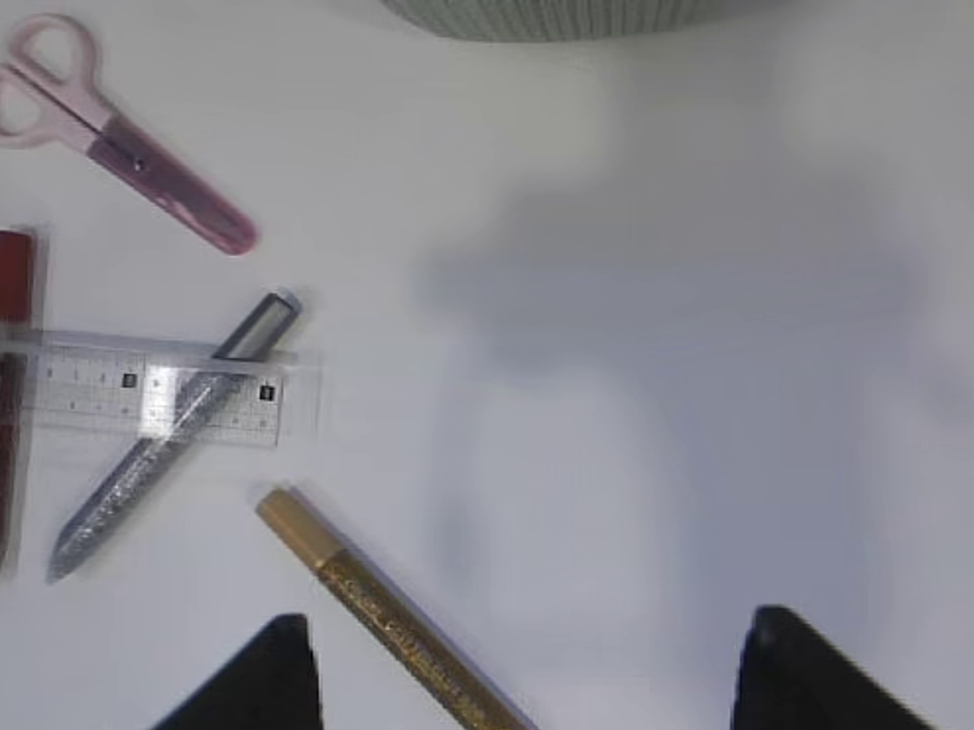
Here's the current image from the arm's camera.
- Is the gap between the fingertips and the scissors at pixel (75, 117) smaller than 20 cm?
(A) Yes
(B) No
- B
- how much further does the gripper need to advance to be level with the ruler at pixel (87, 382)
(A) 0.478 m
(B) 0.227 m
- B
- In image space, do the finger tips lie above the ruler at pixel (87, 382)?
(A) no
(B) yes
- A
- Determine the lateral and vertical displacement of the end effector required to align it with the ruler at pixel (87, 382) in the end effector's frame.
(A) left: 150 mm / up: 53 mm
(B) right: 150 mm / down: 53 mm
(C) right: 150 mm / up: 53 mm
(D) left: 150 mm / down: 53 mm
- D
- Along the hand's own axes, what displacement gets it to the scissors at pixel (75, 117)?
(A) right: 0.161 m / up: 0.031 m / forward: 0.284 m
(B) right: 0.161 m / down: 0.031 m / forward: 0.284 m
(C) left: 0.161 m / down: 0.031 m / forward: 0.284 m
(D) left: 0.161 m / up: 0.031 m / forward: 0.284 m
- D
